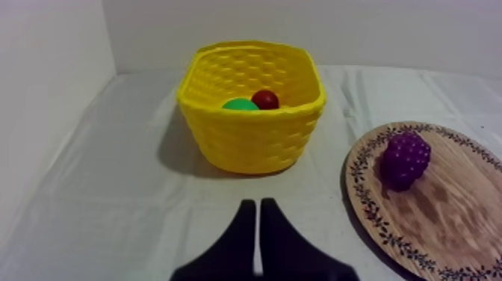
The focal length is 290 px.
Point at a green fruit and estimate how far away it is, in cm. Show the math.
Location: (241, 102)
Opposite edges: (224, 104), (255, 104)
Size in the image = 255 - 224 = 31 px
Actual size: about 4.6 cm
Distance from the camera = focal length * actual size / size in the image = 290 * 4.6 / 31 = 43.0 cm
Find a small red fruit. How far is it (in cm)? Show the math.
Location: (265, 99)
Opposite edges: (252, 99), (278, 99)
Size in the image = 278 - 252 = 26 px
Actual size: about 4.2 cm
Distance from the camera = focal length * actual size / size in the image = 290 * 4.2 / 26 = 46.8 cm
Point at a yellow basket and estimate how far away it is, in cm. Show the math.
Location: (252, 141)
Opposite edges: (181, 107), (322, 107)
Size in the image = 322 - 181 = 141 px
Actual size: about 16.3 cm
Distance from the camera = focal length * actual size / size in the image = 290 * 16.3 / 141 = 33.5 cm
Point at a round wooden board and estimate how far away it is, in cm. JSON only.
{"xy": [432, 223], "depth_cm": 29.0}
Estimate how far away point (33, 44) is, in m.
0.365
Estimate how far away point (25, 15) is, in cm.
33.3
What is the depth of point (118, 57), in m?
0.666
